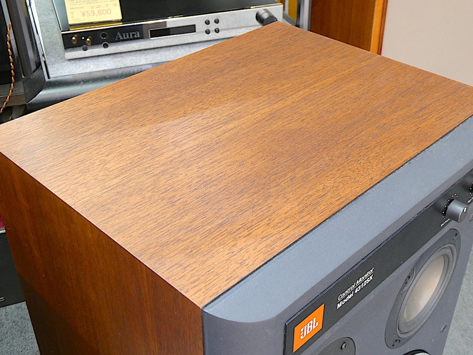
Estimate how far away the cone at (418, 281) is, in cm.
51.5
